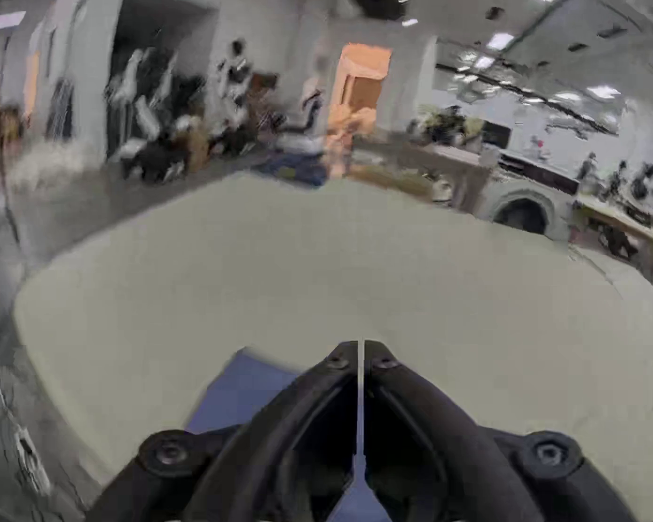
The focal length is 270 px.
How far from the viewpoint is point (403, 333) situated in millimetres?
396

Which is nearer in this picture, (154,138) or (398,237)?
(398,237)

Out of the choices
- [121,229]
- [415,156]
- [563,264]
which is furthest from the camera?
[415,156]

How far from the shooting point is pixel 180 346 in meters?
0.32

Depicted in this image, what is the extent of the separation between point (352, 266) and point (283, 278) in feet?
0.47

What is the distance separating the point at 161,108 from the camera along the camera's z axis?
207.4cm

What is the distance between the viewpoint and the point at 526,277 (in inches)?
22.91

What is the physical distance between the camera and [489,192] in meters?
1.23

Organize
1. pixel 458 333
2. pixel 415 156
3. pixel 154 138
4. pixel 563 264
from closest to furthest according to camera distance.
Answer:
pixel 458 333, pixel 563 264, pixel 415 156, pixel 154 138

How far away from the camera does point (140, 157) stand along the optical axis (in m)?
1.97

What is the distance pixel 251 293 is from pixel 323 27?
21.019 ft

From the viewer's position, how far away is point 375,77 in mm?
5109

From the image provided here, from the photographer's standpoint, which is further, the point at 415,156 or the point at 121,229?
the point at 415,156

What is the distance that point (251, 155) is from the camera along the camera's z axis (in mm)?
3409

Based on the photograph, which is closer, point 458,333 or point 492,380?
point 492,380

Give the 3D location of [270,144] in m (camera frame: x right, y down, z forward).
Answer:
(-0.972, -1.892, 4.095)

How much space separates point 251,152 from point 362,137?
8.532 ft

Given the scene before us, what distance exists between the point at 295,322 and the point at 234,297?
4.20 inches

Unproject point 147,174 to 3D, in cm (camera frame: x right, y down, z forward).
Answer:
(-168.2, -73.0, 206.4)

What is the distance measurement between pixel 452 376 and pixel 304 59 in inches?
244.46

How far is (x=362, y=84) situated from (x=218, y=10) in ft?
12.00

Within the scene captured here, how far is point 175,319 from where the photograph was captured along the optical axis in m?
0.35

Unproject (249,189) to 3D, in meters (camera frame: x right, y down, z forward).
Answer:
(-0.238, -0.214, 0.783)
